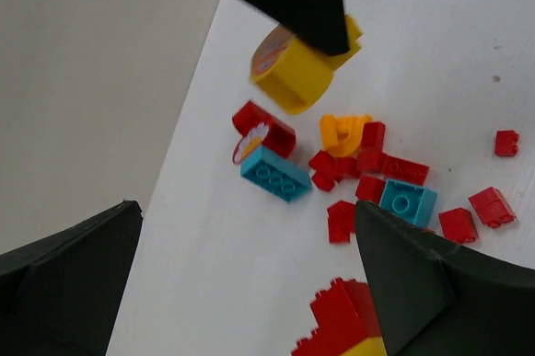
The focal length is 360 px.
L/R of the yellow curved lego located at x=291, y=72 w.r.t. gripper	right
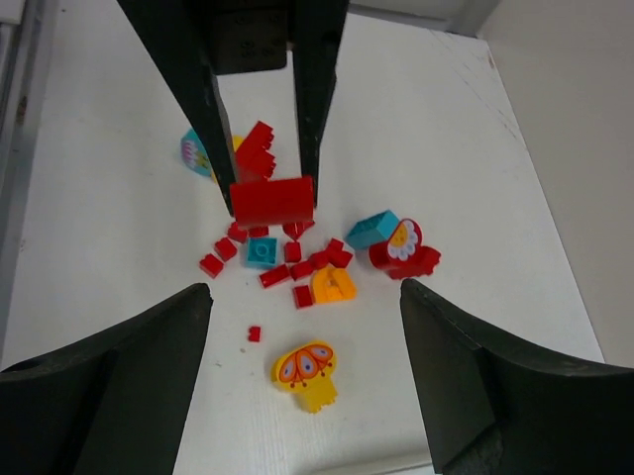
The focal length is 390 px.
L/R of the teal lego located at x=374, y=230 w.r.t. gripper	right
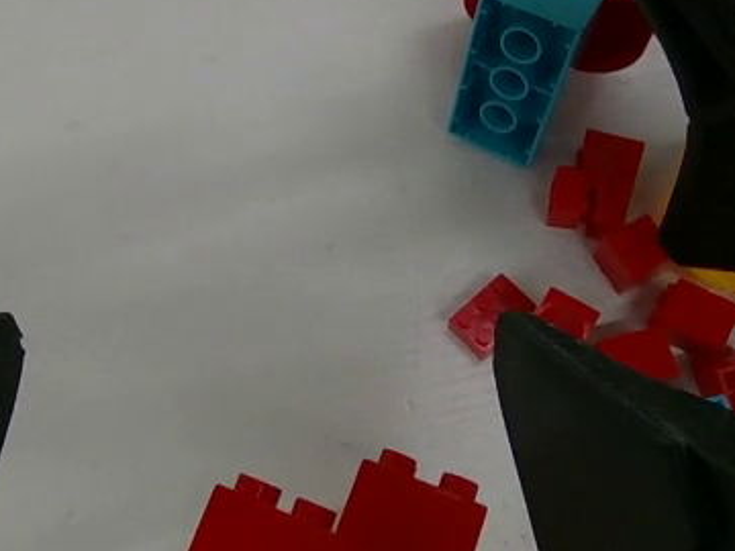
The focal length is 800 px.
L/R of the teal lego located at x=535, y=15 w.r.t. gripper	right
